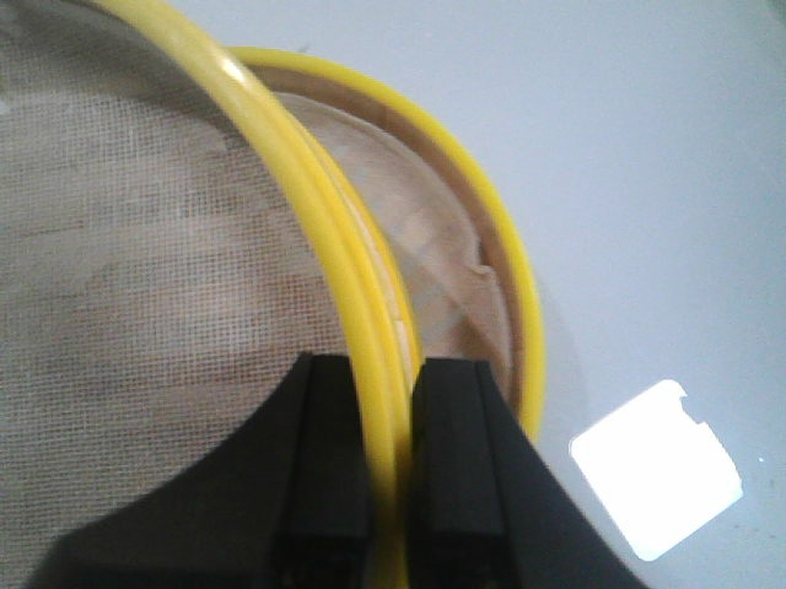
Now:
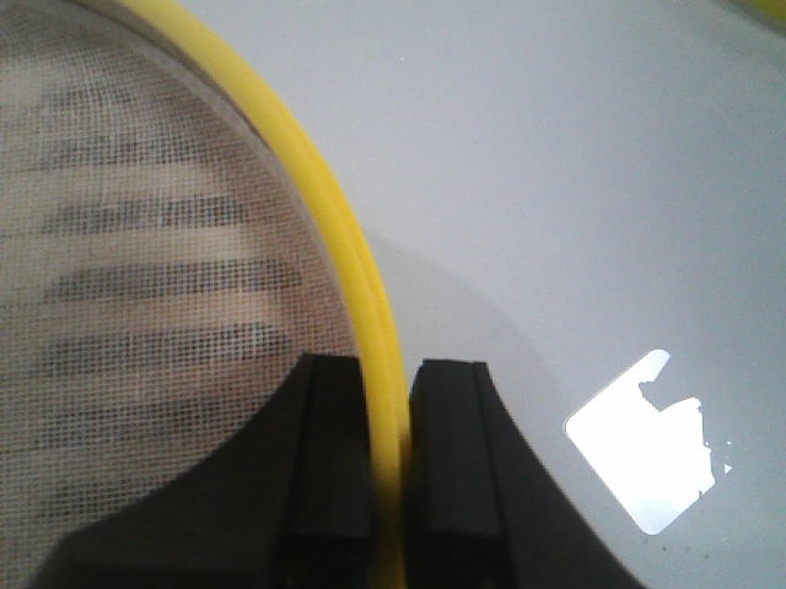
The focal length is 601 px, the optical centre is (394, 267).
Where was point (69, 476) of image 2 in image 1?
hidden
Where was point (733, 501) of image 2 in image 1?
out of view
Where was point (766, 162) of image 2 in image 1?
out of view
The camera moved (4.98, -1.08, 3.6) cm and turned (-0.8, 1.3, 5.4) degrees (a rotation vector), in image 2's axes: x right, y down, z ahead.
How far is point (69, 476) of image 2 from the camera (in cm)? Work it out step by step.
Match in image 1: hidden, so can't triangulate
Depth ≈ 13.6 cm
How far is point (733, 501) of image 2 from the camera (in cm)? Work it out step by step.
Match in image 1: out of view, so can't triangulate
Depth ≈ 21.4 cm
